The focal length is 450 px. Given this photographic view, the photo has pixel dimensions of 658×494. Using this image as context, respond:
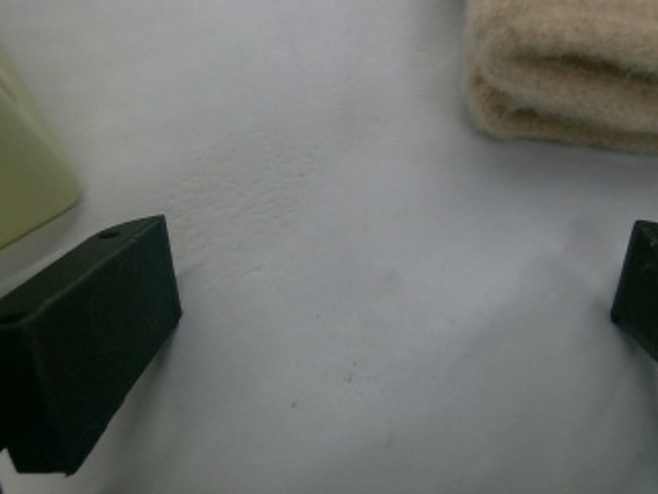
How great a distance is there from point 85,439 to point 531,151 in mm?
111

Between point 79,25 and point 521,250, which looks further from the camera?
point 79,25

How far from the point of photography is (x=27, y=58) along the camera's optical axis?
13.3cm

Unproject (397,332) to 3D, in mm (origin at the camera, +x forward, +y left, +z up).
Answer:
(94, -15, -18)

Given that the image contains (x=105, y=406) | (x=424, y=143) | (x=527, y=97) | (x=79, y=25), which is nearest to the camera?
(x=105, y=406)

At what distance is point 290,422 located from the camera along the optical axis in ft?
0.29

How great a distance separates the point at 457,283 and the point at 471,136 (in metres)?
0.04

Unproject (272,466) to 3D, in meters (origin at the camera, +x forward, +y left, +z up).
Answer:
(0.084, 0.010, -0.041)

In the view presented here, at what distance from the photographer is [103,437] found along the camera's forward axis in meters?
0.09

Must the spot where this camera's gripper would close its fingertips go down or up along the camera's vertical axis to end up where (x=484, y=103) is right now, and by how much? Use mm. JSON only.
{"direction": "up", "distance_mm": 36}

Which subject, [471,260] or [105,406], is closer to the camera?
[105,406]

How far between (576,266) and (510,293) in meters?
0.02

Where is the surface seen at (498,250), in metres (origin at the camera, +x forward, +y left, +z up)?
(0.100, -0.039, -0.001)

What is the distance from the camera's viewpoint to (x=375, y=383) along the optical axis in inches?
3.52

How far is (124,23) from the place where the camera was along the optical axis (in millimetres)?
138

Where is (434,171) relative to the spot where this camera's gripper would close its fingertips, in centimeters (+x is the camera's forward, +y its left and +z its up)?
(0.0, -0.7, 2.1)

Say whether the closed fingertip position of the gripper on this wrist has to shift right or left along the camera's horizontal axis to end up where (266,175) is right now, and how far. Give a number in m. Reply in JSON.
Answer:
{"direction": "left", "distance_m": 0.035}

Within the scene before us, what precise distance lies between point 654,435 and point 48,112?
0.16 metres

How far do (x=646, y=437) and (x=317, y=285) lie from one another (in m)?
0.07

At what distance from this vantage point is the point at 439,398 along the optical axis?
3.43 inches

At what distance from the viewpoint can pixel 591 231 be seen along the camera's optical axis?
3.98 inches

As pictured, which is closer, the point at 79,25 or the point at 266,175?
the point at 266,175

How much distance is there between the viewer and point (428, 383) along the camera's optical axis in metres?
0.09

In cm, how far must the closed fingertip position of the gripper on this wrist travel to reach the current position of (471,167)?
2.8

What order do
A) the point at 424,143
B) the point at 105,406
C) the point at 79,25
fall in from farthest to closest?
the point at 79,25 → the point at 424,143 → the point at 105,406

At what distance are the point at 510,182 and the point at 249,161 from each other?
0.07 meters

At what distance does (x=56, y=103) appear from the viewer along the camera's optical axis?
0.412 feet
